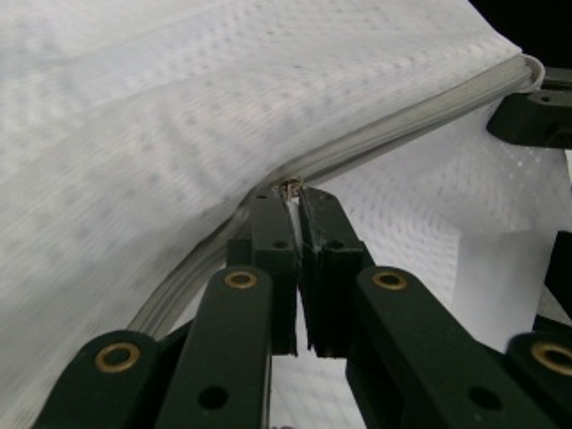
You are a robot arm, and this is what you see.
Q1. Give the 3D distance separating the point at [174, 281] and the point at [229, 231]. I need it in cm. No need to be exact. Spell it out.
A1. Two centimetres

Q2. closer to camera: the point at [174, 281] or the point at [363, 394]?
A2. The point at [363, 394]

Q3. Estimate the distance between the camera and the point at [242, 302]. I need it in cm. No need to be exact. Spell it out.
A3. Seven centimetres

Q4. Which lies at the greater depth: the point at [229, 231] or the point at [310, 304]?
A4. The point at [229, 231]

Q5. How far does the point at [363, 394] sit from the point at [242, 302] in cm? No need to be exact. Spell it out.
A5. Three centimetres

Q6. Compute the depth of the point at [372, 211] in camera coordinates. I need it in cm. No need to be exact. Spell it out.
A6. Eighteen centimetres

